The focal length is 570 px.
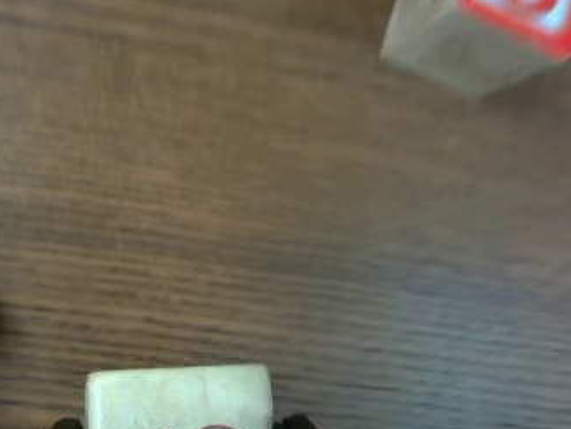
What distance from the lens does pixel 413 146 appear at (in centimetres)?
15.6

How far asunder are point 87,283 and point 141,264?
0.013 m

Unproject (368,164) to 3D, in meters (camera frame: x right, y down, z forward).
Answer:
(0.020, -0.013, 0.150)

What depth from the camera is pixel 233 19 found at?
14.1 centimetres

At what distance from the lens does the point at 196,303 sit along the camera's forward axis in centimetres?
13.1

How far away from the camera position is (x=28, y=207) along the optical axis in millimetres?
119

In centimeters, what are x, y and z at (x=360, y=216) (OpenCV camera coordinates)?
(1.8, 0.1, 14.8)

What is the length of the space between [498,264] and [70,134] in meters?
0.116

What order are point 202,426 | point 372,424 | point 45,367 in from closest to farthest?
point 202,426, point 45,367, point 372,424

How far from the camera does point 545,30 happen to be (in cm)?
13.4

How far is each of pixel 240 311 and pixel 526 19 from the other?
0.291ft

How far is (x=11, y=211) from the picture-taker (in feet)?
0.386

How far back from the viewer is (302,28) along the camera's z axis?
0.483 ft

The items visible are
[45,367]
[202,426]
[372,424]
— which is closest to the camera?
[202,426]

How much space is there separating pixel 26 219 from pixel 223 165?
48 mm

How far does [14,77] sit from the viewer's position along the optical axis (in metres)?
0.121

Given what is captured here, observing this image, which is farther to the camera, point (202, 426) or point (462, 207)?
point (462, 207)

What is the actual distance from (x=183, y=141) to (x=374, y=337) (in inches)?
2.70

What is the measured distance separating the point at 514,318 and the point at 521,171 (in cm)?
4.0

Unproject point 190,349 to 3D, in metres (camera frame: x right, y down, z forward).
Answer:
(-0.023, 0.032, 0.130)

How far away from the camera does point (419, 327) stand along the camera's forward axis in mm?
152

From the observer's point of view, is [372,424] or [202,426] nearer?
[202,426]

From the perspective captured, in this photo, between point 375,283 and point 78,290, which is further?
point 375,283
